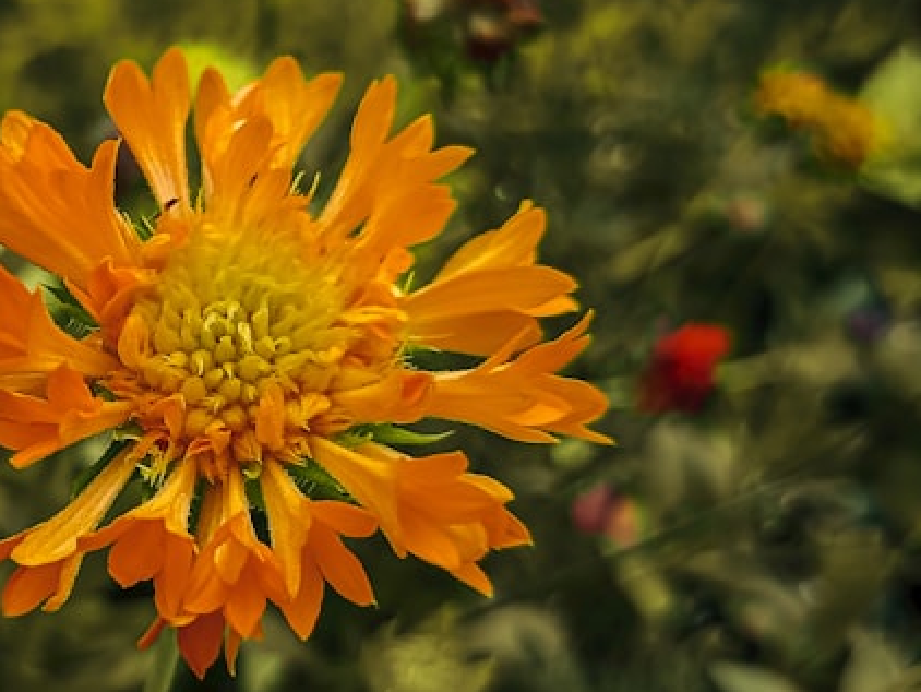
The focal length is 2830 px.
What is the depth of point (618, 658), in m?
0.40
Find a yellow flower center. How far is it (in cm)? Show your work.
Pixel: (243, 341)
Opposite edges: (238, 459), (247, 228)
Span in the image = sqrt((247 - 238)^2 + (459 - 228)^2) = 231 px
Real span ≈ 2.0 cm
Distance = focal length * real span / span in the image = 2830 * 2.0 / 231 = 24.5 cm
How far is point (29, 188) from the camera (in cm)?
24.2
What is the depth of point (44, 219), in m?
0.24
